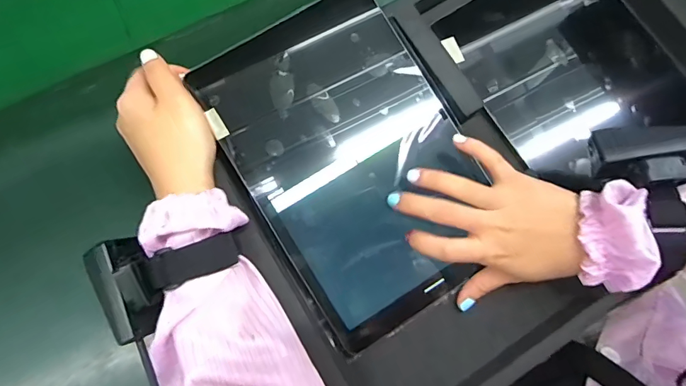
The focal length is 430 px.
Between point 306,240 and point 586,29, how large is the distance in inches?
12.19

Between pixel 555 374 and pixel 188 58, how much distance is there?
0.468 metres

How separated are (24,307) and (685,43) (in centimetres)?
73.5

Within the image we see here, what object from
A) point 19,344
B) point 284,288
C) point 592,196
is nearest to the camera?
point 592,196

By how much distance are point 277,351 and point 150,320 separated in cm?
9.0

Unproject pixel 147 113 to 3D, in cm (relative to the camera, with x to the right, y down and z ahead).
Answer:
(-13.6, -5.6, 30.9)

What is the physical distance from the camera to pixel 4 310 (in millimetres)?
521

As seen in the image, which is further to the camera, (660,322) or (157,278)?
(660,322)

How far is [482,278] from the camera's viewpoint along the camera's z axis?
330mm

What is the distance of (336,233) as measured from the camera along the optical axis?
0.342 meters

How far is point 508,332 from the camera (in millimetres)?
327

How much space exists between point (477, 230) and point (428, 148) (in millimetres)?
81

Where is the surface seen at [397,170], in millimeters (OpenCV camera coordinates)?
(44, -18, 344)

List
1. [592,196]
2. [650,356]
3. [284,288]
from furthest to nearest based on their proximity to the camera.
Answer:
[650,356] → [284,288] → [592,196]

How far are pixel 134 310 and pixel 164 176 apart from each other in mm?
90

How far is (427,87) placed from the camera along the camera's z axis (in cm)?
34.7

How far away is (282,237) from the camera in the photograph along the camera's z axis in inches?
13.23

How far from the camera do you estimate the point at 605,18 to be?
0.370 m

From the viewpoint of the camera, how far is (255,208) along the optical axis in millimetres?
338

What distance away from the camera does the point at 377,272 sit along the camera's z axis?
0.340 metres

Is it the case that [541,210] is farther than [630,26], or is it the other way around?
[630,26]

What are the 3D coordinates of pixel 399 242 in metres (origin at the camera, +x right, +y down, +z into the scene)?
(0.045, 0.039, 0.342)
